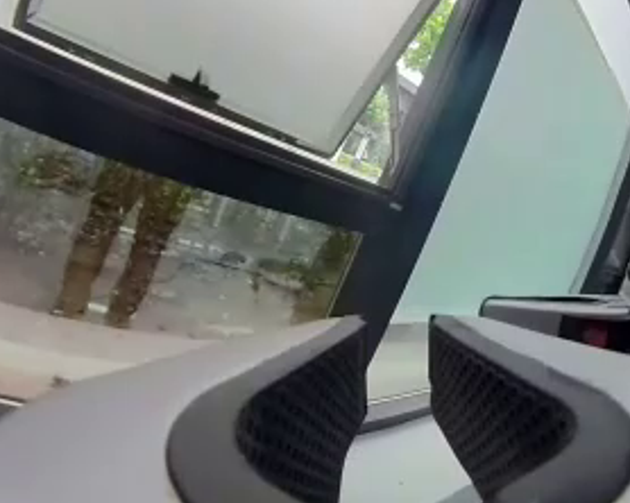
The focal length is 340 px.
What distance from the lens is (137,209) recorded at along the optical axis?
0.686 metres

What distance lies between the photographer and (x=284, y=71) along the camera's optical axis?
29.90 inches

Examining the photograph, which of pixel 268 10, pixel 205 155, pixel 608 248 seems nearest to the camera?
pixel 205 155

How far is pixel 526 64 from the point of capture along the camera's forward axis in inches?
31.98

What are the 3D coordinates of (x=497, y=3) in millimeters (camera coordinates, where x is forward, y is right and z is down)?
(539, 386, -533)

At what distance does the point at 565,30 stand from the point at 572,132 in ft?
1.467

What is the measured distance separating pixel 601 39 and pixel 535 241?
1.035m

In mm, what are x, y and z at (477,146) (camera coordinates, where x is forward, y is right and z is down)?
(869, 461, -290)

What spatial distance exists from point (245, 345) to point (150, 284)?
0.772 m

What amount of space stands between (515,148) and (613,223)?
1.290m

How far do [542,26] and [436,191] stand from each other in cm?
73.6

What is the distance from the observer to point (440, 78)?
2.112 ft

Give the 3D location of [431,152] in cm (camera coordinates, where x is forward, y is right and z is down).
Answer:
(66.2, 24.1, -20.1)

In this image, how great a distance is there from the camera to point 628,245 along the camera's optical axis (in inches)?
80.14

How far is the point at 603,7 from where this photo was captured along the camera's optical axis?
92.7 centimetres

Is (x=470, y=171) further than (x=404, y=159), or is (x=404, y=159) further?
(x=470, y=171)

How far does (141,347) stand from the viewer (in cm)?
84.3

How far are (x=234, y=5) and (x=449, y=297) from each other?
42.16 inches

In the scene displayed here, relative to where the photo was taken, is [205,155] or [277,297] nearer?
[205,155]

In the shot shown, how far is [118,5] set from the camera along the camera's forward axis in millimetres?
569

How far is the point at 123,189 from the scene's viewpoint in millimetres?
656

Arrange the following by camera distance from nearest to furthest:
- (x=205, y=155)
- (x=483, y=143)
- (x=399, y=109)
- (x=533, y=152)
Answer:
(x=205, y=155)
(x=399, y=109)
(x=483, y=143)
(x=533, y=152)

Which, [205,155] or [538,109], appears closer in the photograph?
[205,155]
